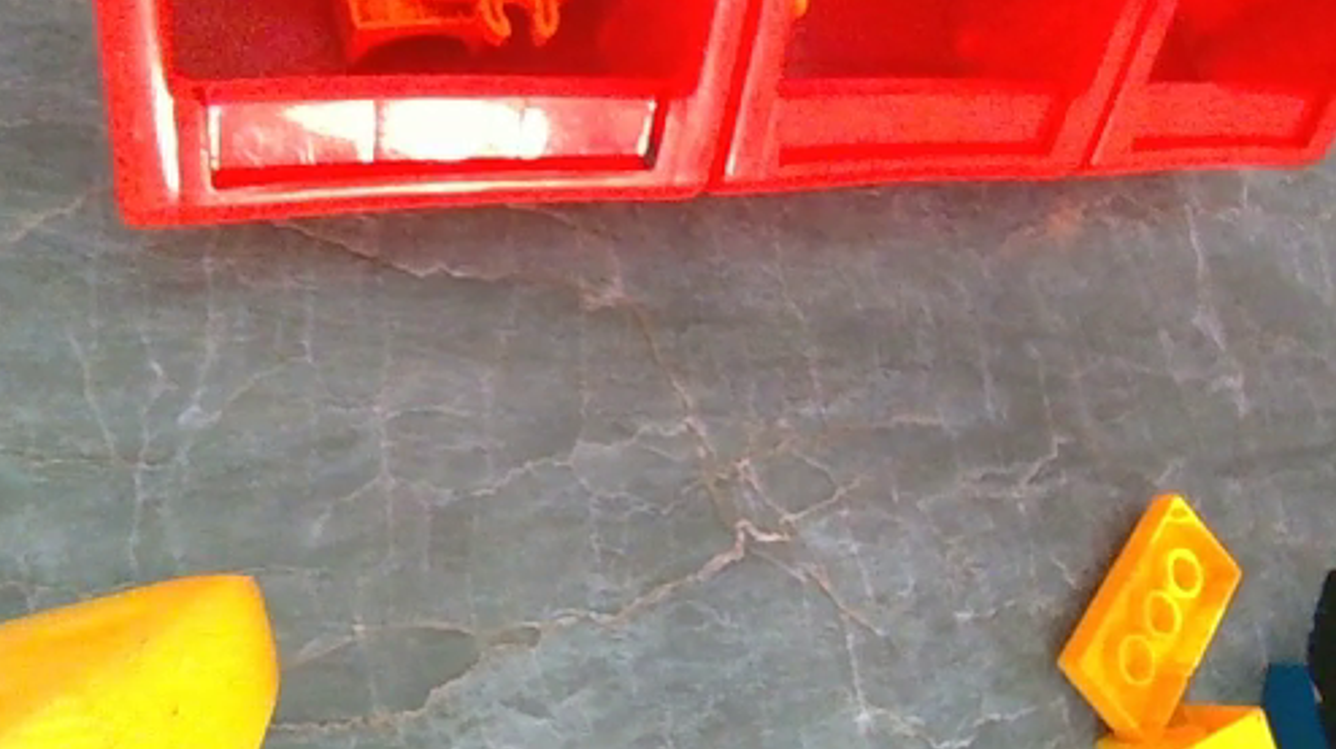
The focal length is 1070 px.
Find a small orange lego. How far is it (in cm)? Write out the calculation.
Pixel: (1142, 636)
Endpoints: (1102, 588), (1205, 649)
Size in pixels = sqrt((1205 - 1102)^2 + (649 - 588)^2) = 120 px
Physical size: about 3.4 cm
Distance from the camera = focal length * physical size / size in pixels = 1070 * 3.4 / 120 = 30.3 cm
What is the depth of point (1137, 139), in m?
0.322
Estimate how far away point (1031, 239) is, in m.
0.336
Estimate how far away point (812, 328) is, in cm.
28.8
